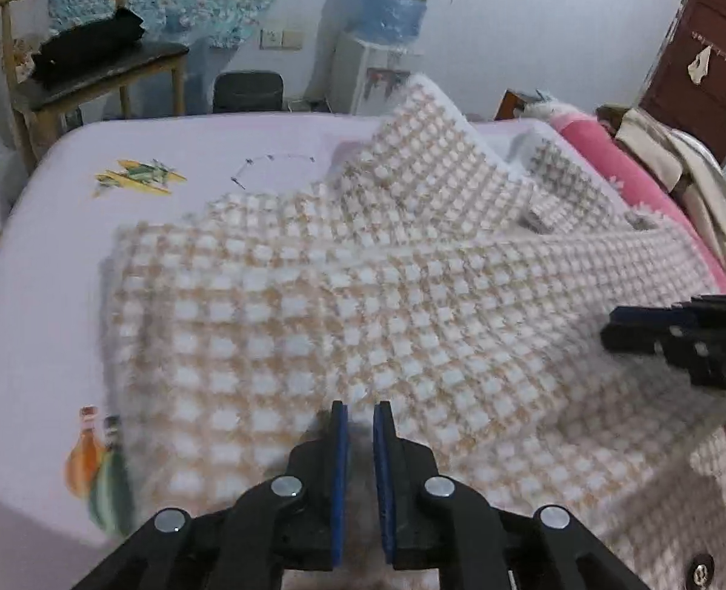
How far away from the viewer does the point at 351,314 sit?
14.5 cm

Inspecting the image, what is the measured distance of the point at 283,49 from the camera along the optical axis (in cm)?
120.8

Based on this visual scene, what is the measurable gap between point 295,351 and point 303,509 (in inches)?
2.63

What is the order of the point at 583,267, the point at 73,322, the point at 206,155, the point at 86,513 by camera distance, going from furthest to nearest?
the point at 206,155 > the point at 583,267 > the point at 73,322 > the point at 86,513

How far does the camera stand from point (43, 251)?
158 millimetres

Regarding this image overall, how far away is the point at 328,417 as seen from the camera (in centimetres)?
12.1

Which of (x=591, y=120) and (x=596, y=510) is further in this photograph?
(x=591, y=120)

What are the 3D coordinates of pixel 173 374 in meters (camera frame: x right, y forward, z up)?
(-0.064, 0.113, -0.026)

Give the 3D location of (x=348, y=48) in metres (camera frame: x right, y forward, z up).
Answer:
(-0.046, 1.187, 0.935)

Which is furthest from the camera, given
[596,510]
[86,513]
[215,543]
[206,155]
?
[206,155]

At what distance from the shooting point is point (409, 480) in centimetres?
8.1

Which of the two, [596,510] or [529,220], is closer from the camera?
[596,510]

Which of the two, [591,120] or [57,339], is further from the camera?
[591,120]

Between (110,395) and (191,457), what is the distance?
0.061 m

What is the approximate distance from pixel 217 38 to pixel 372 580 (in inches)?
57.95

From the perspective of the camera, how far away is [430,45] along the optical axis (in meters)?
1.268

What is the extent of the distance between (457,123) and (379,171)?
0.084 m

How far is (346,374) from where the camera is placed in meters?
0.131

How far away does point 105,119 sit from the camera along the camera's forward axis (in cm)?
104.9

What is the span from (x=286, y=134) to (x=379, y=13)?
3.867 feet

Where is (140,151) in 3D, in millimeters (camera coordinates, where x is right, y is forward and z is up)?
(-166, 231, 113)

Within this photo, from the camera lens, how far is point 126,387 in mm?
113

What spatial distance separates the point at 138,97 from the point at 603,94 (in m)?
2.444
